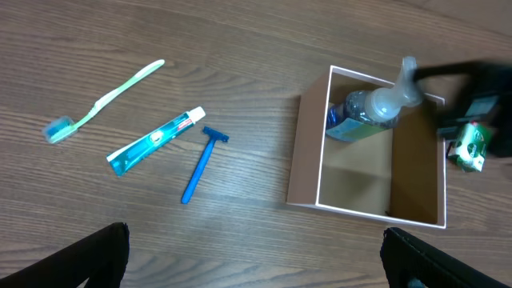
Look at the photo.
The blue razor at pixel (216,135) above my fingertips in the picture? Yes.
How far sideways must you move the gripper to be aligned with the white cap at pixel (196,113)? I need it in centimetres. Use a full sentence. The side-to-side move that centers the gripper on the white cap at pixel (196,113) is 8.8 centimetres left.
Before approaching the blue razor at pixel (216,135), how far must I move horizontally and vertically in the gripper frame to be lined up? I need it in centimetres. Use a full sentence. In the end effector's frame, pointing the fingers straight at the blue razor at pixel (216,135) calls for a shift of 6.0 centimetres left and 8.6 centimetres down.
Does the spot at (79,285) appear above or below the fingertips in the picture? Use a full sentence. The spot at (79,285) appears below the fingertips in the picture.
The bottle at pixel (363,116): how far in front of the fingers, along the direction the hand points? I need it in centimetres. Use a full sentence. Along where the gripper points, the separation between its tips and the bottle at pixel (363,116) is 25.0 centimetres.
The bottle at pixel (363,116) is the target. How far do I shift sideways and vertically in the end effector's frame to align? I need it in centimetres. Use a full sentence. To line the gripper up with the bottle at pixel (363,116) in its own frame, it should move 14.0 centimetres right and 4.4 centimetres down.
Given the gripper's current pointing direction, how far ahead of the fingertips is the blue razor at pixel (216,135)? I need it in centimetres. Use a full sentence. Along the tool axis, the blue razor at pixel (216,135) sits beyond the tool tip by 28.2 centimetres.
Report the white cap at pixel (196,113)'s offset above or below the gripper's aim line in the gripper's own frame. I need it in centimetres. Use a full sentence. The up/down offset of the white cap at pixel (196,113) from the tool axis, in the gripper frame, is 5.3 centimetres down.
